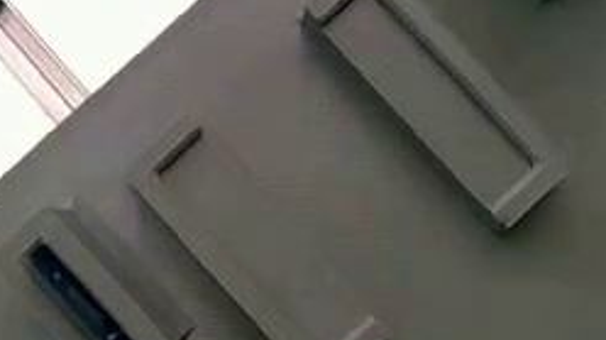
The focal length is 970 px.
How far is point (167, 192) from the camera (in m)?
0.186
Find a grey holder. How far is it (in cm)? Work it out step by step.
Pixel: (409, 62)
Edge pixels: (403, 124), (472, 58)
Span in pixels = √((472 - 403)² + (124 - 58)²) = 95 px
Actual span ≈ 1.8 cm
Distance from the camera = focal length · actual span / span in pixels = 970 · 1.8 / 95 = 18.4 cm
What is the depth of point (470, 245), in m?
0.196
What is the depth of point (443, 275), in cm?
19.6
